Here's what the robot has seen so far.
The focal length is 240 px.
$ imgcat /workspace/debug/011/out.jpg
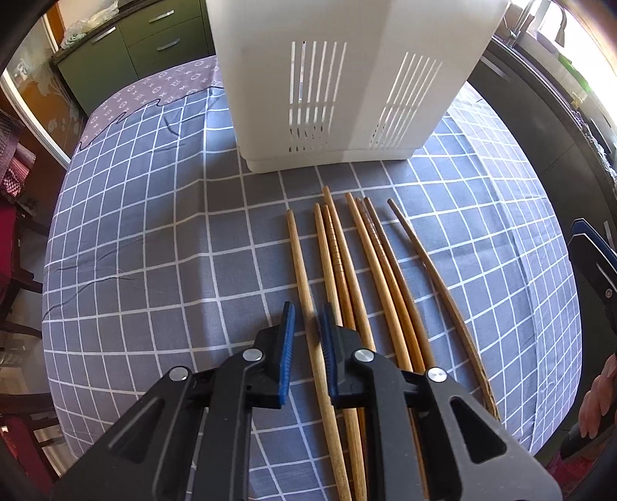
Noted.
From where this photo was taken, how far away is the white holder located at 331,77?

~9 cm.

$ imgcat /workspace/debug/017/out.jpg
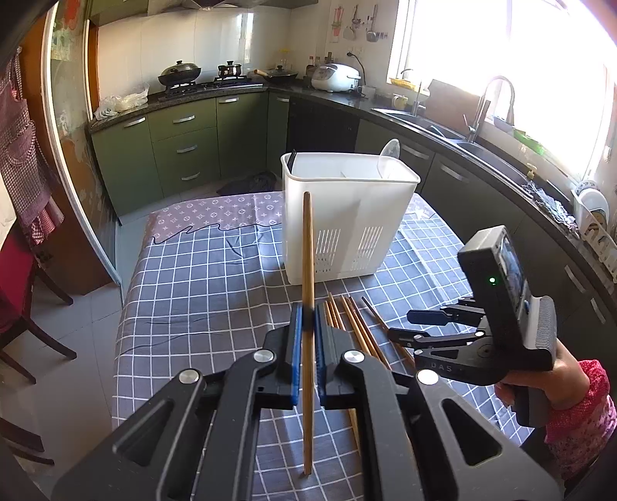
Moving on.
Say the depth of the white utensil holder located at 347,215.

~24 cm.

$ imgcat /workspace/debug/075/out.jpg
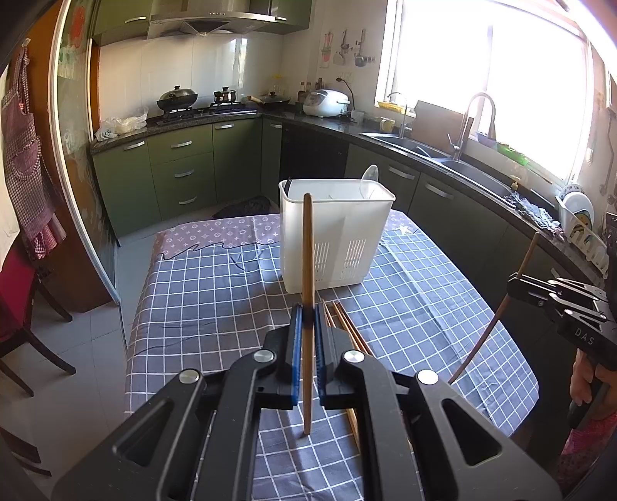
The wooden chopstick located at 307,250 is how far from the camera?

~13 cm.

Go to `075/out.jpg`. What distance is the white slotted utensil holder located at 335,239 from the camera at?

~30 cm.

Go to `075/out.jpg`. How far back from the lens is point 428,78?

~108 cm.

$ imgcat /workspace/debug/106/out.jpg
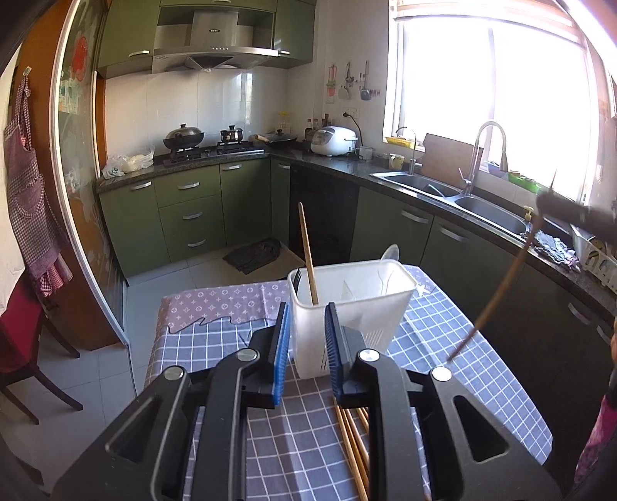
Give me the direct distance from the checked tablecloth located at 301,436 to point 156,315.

~141 cm.

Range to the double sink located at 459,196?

~95 cm.

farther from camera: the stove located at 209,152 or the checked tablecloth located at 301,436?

The stove.

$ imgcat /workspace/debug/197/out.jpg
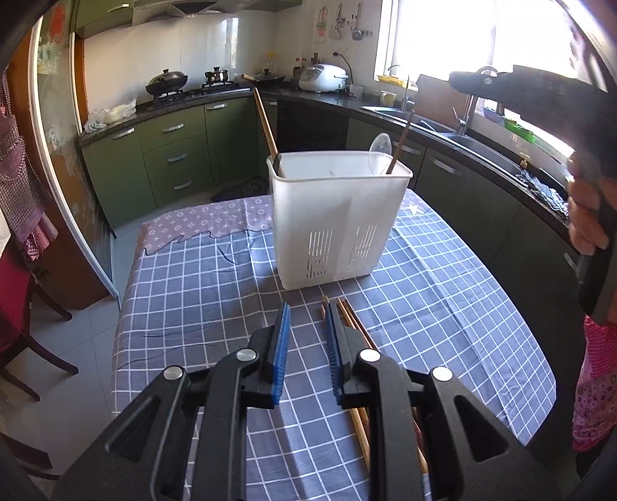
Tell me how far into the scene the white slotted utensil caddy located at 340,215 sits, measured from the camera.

~23 cm.

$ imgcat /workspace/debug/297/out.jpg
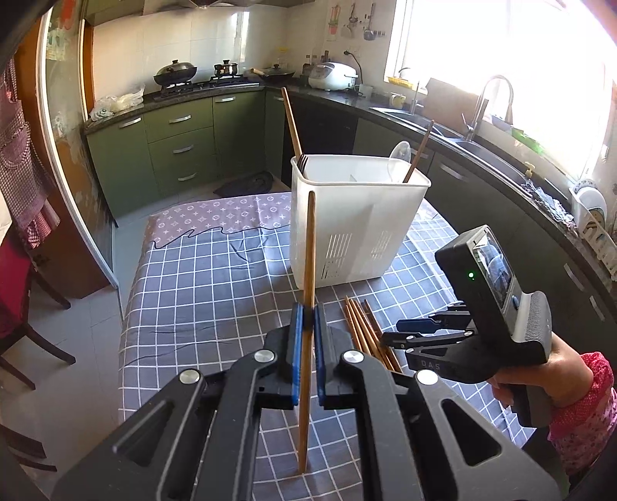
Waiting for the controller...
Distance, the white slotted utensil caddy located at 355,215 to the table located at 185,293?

~23 cm.

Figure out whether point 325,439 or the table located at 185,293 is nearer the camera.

Point 325,439.

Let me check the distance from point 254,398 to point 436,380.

~6 cm.

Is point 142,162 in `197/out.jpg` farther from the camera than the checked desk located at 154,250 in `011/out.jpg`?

Yep.

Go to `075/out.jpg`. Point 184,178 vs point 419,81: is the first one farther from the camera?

Yep.

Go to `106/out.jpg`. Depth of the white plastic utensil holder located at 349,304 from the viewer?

~23 cm.

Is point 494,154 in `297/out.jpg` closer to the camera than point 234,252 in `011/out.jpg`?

Nope.

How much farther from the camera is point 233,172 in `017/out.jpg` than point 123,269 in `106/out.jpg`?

39 cm.

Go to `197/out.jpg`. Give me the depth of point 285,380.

~22 cm.

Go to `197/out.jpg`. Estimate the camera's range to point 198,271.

~31 cm.

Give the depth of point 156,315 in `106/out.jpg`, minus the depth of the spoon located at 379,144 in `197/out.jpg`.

102 cm.

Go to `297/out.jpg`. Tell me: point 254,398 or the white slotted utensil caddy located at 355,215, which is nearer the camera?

Point 254,398.

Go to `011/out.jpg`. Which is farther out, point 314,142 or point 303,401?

Point 314,142.

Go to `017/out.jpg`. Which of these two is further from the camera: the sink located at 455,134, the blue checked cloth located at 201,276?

The sink.

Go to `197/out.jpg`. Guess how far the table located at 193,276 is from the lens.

~31 cm.

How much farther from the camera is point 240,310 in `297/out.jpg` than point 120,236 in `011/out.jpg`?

14 cm.

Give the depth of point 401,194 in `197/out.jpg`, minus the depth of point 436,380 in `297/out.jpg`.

17 cm.

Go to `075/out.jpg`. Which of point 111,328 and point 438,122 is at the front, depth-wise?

Point 111,328.

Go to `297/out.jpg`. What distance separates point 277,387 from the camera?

~7 cm.

